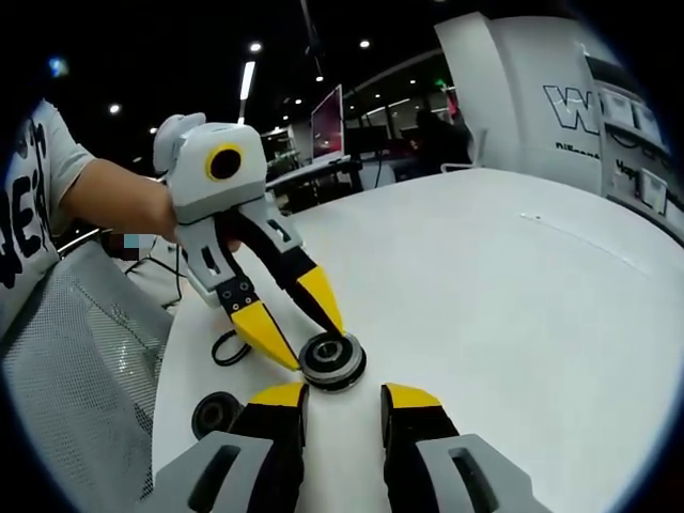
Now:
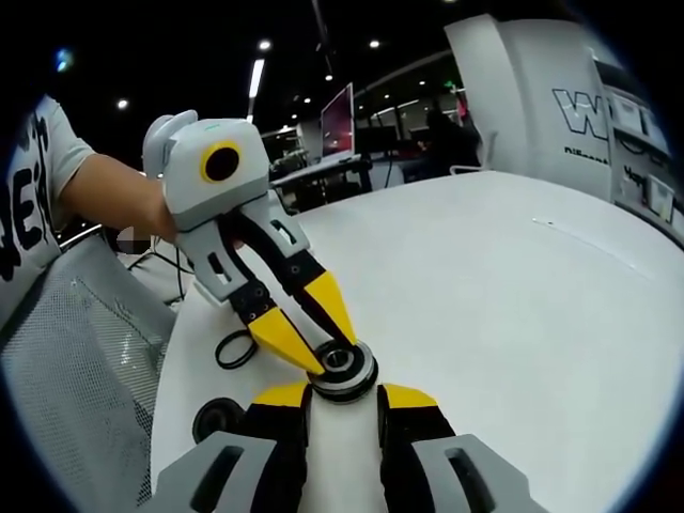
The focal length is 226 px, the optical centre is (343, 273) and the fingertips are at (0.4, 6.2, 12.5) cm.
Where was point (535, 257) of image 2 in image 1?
[525, 252]
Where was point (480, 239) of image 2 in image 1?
[470, 236]
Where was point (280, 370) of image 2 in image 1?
[275, 365]
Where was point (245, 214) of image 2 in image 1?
[243, 213]
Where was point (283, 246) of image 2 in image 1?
[279, 243]
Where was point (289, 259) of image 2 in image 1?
[283, 255]
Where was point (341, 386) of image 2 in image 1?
[331, 375]
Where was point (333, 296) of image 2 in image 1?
[324, 289]
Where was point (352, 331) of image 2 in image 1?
[341, 323]
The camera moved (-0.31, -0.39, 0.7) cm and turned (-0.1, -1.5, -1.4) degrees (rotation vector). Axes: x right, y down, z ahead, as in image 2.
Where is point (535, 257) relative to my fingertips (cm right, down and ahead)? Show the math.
Match in image 1: (525, 252)
Lens distortion: too large to triangulate
Depth ≈ 19.9 cm
Right of the camera ≈ 23.1 cm
Down from the camera ≈ -2.0 cm
Offset = (right, down, depth) − fingertips = (23.1, -2.0, 19.9) − (0.4, 6.2, 12.5) = (22.7, -8.2, 7.4) cm
Is that point where the fingertips would close? no
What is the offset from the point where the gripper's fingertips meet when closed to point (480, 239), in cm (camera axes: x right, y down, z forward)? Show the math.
Match in image 1: (470, 236)
Lens distortion: too large to triangulate
Depth ≈ 26.2 cm
Right of the camera ≈ 18.3 cm
Down from the camera ≈ -4.5 cm
Offset = (right, down, depth) − fingertips = (18.3, -4.5, 26.2) − (0.4, 6.2, 12.5) = (17.9, -10.7, 13.7) cm
Is that point where the fingertips would close? no
